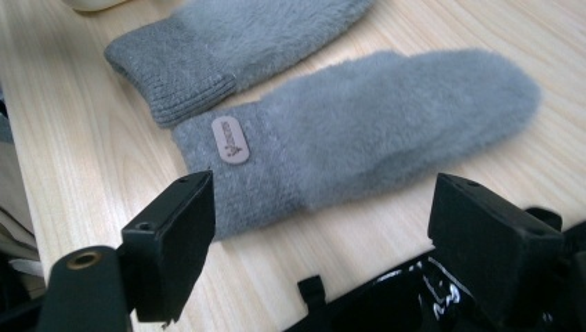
<question>The label at [231, 141] width? Use a full sentence.</question>
<answer>The real-world width of the label at [231, 141] is close to 0.016 m.</answer>
<question>Can you tell how far the label at [231, 141] is from the camera? Use a full sentence.</question>
<answer>Measured from the camera, the label at [231, 141] is 0.172 m away.</answer>
<question>Between the label at [231, 141] and the labelled mitten at [366, 122], what's the distance? Use a full sentence.</question>
<answer>Between the label at [231, 141] and the labelled mitten at [366, 122], the distance is 0.079 m.</answer>
